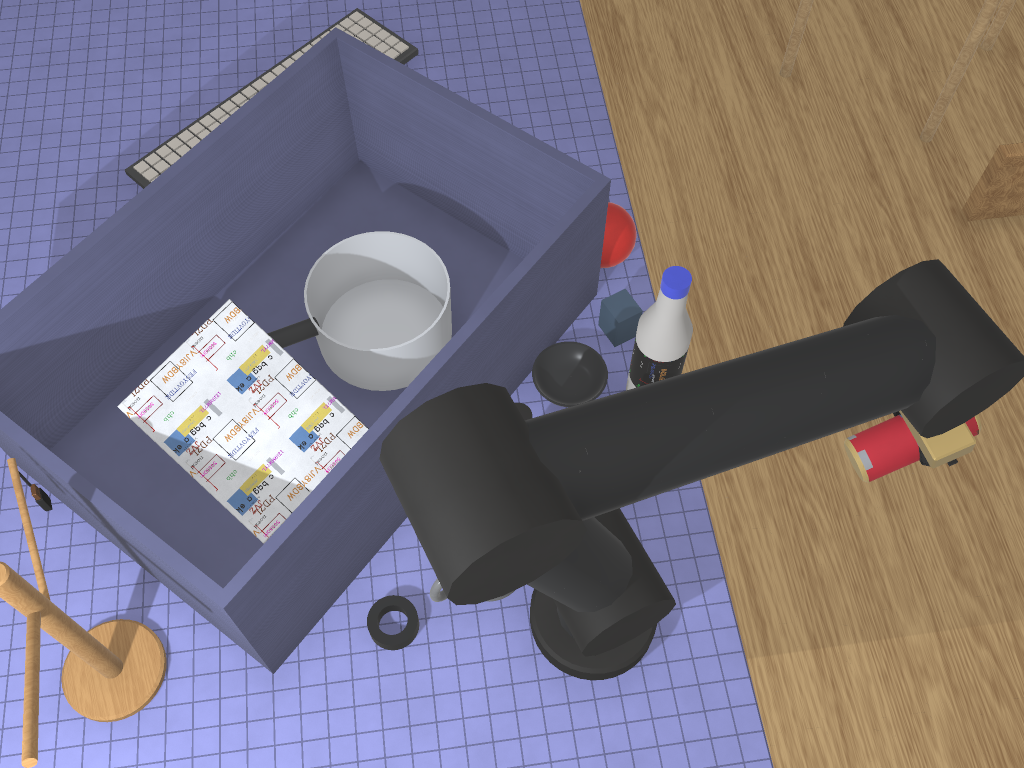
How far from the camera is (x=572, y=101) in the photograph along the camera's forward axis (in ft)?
4.929

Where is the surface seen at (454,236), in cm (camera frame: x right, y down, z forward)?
(-7.6, -19.4, 137.7)

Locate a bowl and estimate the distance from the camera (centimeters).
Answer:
[569, 374], 127.1 centimeters

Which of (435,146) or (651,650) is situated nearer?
(651,650)

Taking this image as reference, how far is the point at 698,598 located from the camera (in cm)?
113.5

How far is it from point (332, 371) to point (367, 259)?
14.7cm

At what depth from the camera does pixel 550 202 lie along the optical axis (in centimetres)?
122.6

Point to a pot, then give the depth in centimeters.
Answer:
(376, 309), 131.5 centimeters

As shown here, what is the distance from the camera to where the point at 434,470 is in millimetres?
669

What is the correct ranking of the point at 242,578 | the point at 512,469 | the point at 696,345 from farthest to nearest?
the point at 696,345 → the point at 242,578 → the point at 512,469

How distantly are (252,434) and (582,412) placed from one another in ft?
1.545

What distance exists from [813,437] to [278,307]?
75.3 cm

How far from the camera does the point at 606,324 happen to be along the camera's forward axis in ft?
4.217

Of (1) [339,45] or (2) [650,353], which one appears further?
(1) [339,45]

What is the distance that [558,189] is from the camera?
1197mm

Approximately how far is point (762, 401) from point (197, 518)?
694 mm

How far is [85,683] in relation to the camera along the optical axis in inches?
42.35

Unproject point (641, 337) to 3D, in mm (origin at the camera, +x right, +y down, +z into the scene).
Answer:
(141, -51, 1139)

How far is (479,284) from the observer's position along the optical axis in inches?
52.71
